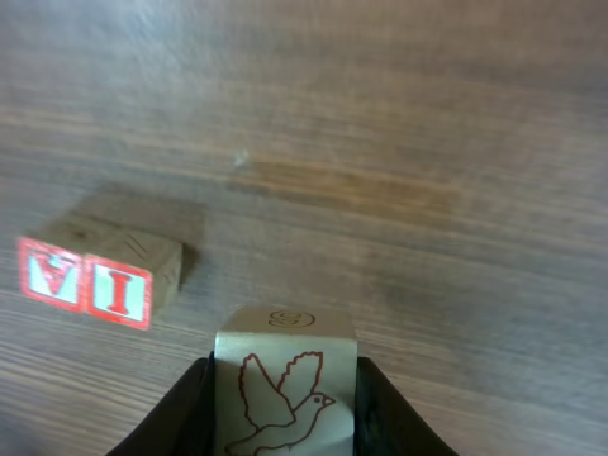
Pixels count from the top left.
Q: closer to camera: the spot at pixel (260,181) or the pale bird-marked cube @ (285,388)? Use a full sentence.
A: Comparing the spot at pixel (260,181) with the pale bird-marked cube @ (285,388), the nearer to the camera is the pale bird-marked cube @ (285,388).
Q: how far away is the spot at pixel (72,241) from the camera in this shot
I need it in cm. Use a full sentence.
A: From where the picture was taken, the spot at pixel (72,241) is about 16.5 centimeters away.
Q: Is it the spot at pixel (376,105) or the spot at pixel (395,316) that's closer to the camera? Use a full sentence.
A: Weighing the spot at pixel (376,105) against the spot at pixel (395,316) for camera distance, the nearer is the spot at pixel (376,105).
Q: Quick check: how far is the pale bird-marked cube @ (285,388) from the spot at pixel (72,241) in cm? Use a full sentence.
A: The segment joining the pale bird-marked cube @ (285,388) and the spot at pixel (72,241) has a length of 12.5 centimeters.
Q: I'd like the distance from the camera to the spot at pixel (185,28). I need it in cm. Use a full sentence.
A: Relative to the camera, the spot at pixel (185,28) sits at a depth of 15.0 centimeters.
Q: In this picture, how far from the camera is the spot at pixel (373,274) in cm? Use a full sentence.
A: From the lens, the spot at pixel (373,274) is about 17.7 centimeters away.
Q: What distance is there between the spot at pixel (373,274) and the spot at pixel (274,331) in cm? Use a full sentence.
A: The 3D distance between the spot at pixel (373,274) and the spot at pixel (274,331) comes to 9.6 centimeters.
